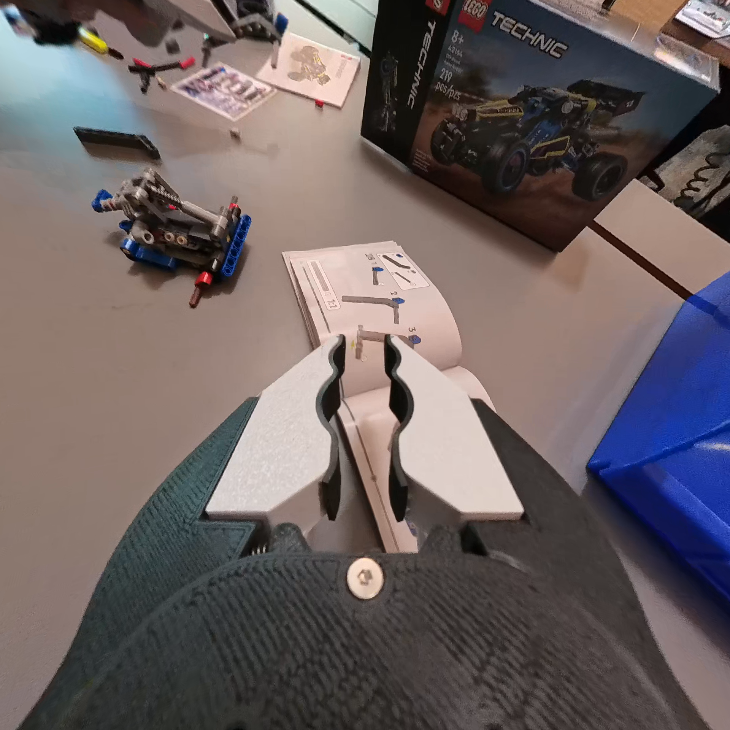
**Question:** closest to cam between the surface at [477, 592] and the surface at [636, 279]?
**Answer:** The surface at [477, 592].

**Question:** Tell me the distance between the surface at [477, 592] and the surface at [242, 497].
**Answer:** ~4.8 cm.

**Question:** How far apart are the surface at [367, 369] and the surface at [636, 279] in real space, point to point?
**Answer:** ~33.3 cm.

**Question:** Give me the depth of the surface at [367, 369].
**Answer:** ~20.9 cm.

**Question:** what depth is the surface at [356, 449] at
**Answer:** ~18.9 cm.

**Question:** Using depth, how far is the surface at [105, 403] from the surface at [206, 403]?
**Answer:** ~5.5 cm.

